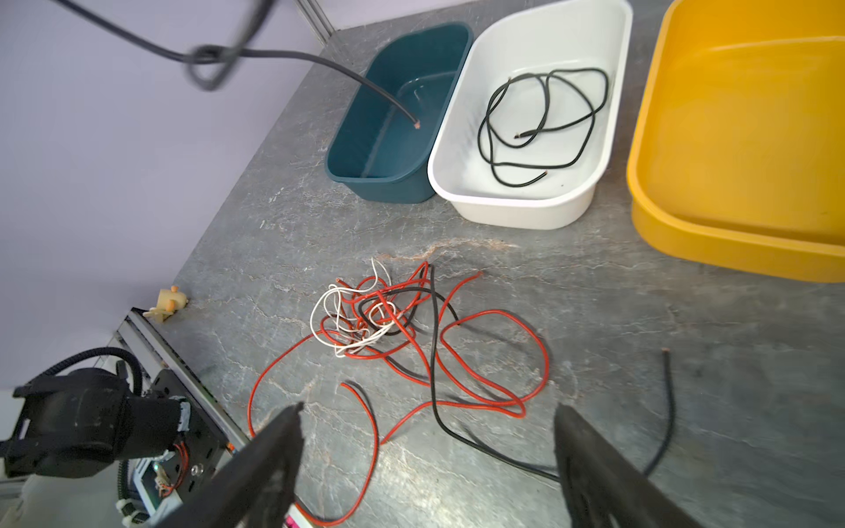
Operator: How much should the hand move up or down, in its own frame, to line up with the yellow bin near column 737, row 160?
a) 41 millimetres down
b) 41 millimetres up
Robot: b
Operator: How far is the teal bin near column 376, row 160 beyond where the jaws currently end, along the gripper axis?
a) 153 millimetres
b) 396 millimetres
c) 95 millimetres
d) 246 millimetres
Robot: b
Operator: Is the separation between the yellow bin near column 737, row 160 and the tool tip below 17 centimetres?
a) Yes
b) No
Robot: b
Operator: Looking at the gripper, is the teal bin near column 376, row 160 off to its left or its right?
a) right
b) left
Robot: b
